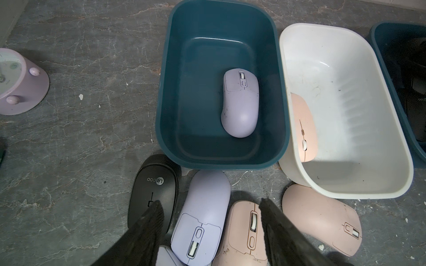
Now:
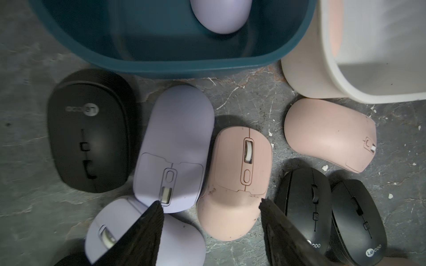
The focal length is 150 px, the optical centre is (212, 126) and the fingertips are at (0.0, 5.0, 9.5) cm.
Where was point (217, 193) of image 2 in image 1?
[229, 253]
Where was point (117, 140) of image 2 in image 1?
[169, 201]
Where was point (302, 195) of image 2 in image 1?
out of view
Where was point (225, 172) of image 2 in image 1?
[236, 236]
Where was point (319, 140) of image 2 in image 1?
[308, 219]
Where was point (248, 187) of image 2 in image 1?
[253, 251]
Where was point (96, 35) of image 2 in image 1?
[167, 136]
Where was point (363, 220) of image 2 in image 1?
out of view
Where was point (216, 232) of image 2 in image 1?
out of view
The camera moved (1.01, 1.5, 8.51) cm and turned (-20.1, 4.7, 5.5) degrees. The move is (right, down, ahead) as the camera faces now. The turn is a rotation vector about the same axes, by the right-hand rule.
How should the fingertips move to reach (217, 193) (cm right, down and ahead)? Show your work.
In image 1: (229, 253)
Lens distortion: small, but non-square pixels can throw off triangulation
Depth by eye ≈ 12.7 cm
Right of the camera ≈ 0.4 cm
Down from the camera ≈ 5.3 cm
Offset = (right, down, depth) - fingertips = (0.4, 5.3, 12.7) - (0.0, 5.0, 9.5) = (0.4, 0.3, 3.2) cm
Is that point where the fingertips would close? no
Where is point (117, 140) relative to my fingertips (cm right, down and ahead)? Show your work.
In image 1: (169, 201)
Lens distortion: small
Without the rotation = (169, 201) rotated by (20.1, -4.7, -5.5) degrees = (165, 148)
Parallax in x = 165 - 117 = 48 px
Pixels from centre = 165 - 212 = -47 px
Depth = (focal length × move right - pixels from centre × move ahead) / parallax = (150 × 1.01 - (-47) × 8.51) / 48 = (151.5 - (-399.97)) / 48 = 551.47 / 48 = 11.5 cm
Right of the camera = (x - centre x) × depth / focal length = (117 - 212) × 11.5 / 150 = -7.3 cm
Down from the camera = (y - centre y) × depth / focal length = (140 - 126) × 11.5 / 150 = 1.1 cm
Offset = (right, down, depth) - fingertips = (-7.3, 1.1, 11.5) - (0.0, 5.0, 9.5) = (-7.3, -3.9, 2.0) cm
Is that point where the fingertips would close? no
